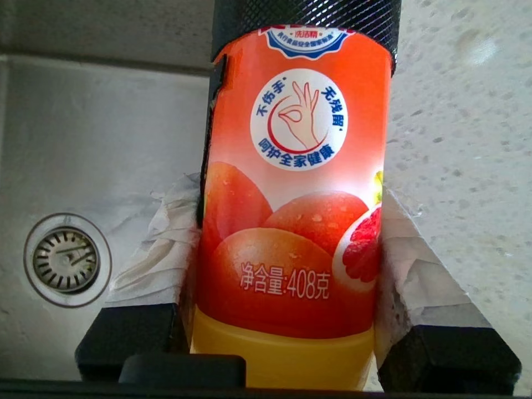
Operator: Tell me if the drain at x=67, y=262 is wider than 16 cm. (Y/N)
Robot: N
